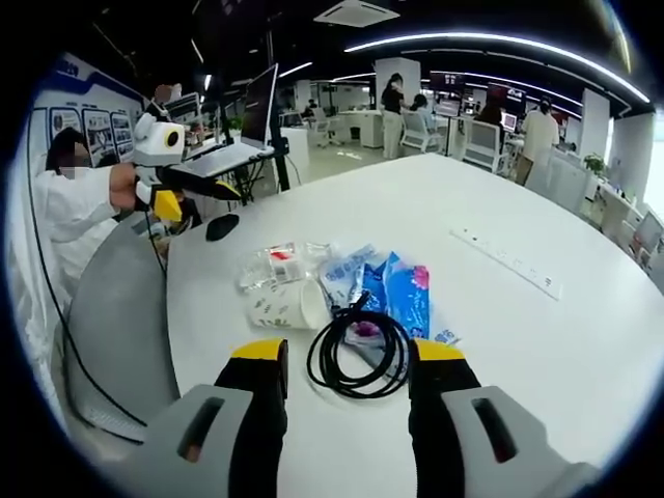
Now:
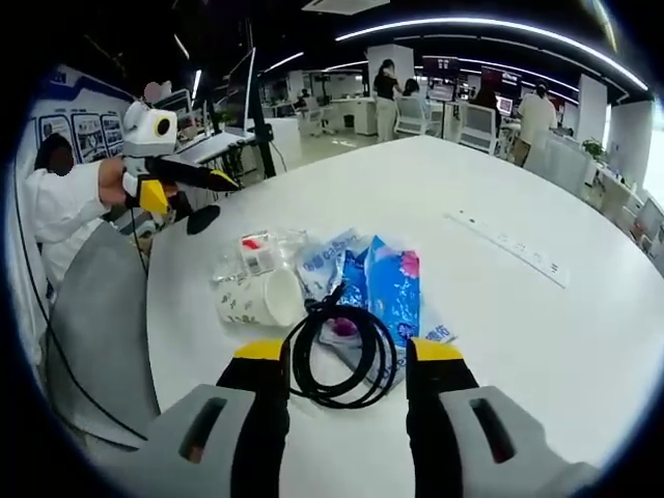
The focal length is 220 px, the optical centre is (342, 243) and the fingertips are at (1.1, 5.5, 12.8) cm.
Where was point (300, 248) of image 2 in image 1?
[323, 260]
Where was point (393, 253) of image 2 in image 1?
[406, 267]
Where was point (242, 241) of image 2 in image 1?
[270, 251]
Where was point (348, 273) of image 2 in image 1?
[367, 284]
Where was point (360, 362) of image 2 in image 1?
[383, 359]
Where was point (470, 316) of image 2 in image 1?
[472, 323]
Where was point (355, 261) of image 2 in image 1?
[373, 274]
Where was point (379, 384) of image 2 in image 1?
[397, 377]
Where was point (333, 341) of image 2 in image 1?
[357, 342]
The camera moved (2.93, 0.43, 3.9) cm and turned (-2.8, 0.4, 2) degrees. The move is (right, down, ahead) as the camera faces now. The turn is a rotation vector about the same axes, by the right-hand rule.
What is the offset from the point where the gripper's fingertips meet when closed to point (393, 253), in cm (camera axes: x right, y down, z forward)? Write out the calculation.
In image 1: (406, 267)
Lens distortion: too large to triangulate
Depth by eye ≈ 27.7 cm
Right of the camera ≈ 6.6 cm
Down from the camera ≈ 1.3 cm
Offset = (right, down, depth) − fingertips = (6.6, 1.3, 27.7) − (1.1, 5.5, 12.8) = (5.5, -4.2, 14.9) cm
Between the fingers? no
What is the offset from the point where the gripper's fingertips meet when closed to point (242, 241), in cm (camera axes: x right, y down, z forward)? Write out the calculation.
In image 1: (270, 251)
Lens distortion: too large to triangulate
Depth by eye ≈ 29.1 cm
Right of the camera ≈ -14.3 cm
Down from the camera ≈ -0.3 cm
Offset = (right, down, depth) − fingertips = (-14.3, -0.3, 29.1) − (1.1, 5.5, 12.8) = (-15.4, -5.8, 16.3) cm
Between the fingers? no
